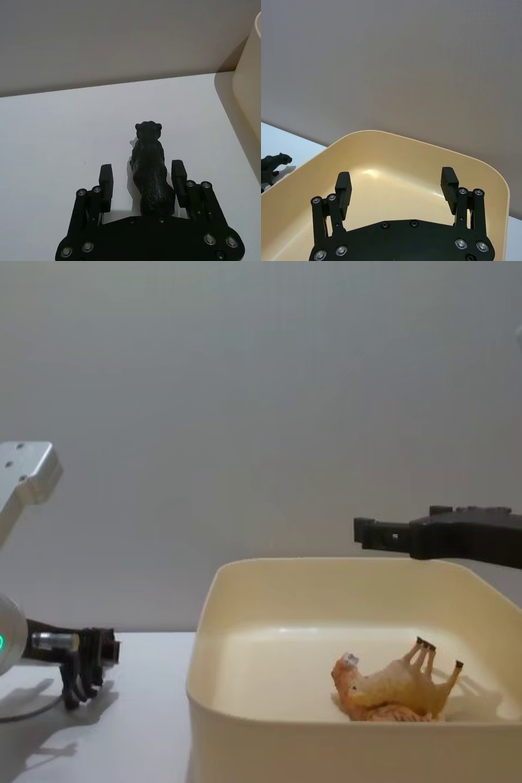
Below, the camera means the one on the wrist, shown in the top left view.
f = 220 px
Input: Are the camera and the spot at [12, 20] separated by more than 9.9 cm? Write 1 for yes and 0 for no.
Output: 1
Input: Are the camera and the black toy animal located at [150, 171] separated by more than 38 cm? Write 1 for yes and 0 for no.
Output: 0
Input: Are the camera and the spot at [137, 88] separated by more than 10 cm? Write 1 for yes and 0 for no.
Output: 1
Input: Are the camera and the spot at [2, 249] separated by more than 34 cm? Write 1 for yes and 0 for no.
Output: 0
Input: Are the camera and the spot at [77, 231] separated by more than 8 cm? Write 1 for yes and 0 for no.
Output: 1
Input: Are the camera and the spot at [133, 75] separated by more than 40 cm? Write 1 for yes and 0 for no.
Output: 0
